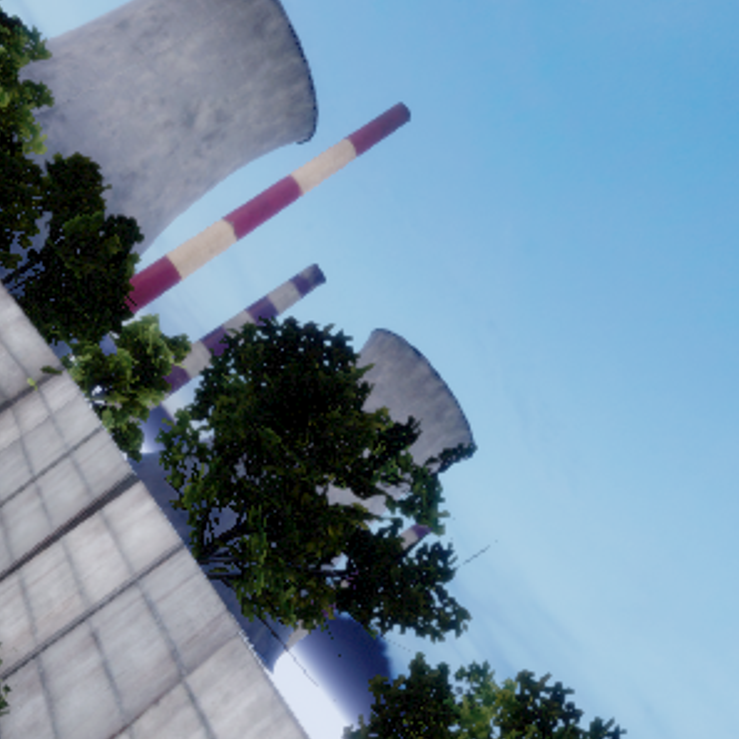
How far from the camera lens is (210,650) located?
33.6ft

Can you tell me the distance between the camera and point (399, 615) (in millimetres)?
14036

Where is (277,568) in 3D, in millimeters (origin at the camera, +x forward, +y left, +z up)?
(15688, 1930, -4086)

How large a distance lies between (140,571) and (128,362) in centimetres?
1168

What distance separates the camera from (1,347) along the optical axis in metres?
21.2

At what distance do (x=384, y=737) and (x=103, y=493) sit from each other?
686 centimetres

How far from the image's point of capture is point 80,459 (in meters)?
16.5

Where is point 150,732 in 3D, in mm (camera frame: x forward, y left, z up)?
(9222, 2743, -4523)

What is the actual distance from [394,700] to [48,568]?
21.7 feet

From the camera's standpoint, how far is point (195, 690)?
9461 mm

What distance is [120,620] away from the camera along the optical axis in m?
11.6

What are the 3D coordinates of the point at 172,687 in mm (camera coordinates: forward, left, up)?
(9923, 2630, -4231)

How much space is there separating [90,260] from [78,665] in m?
15.1

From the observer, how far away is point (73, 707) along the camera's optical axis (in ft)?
34.0

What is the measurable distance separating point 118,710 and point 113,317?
18913mm

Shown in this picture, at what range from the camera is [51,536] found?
1433 cm

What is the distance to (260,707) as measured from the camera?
8.78 m
